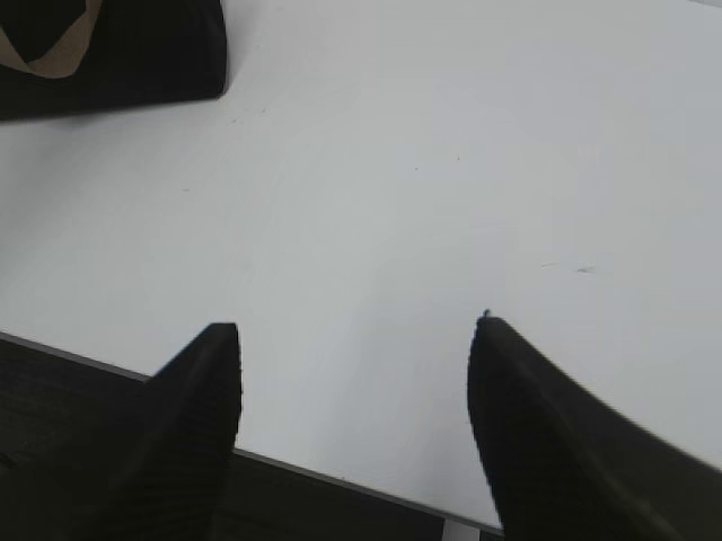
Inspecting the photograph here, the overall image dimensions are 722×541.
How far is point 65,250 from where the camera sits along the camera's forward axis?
14.74 inches

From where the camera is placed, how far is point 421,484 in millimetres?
311

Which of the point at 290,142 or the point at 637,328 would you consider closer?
the point at 637,328

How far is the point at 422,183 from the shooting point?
0.418 m

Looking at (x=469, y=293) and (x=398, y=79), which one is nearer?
(x=469, y=293)

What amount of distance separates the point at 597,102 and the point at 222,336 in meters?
0.447

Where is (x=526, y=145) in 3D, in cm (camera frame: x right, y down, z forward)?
(12.9, -8.3, 44.0)

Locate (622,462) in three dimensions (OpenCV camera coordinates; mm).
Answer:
(33, 27, 70)

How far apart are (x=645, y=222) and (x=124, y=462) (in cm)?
41.6

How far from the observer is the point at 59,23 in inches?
15.11

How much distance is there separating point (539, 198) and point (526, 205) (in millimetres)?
13

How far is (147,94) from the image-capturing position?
43.3cm

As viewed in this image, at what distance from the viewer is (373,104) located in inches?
17.92

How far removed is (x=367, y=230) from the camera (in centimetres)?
39.4

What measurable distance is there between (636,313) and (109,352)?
1.109 feet

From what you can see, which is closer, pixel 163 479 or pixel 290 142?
pixel 163 479

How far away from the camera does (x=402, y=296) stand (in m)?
0.369

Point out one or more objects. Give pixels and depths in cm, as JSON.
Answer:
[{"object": "bag", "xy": [113, 55], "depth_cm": 40.5}]
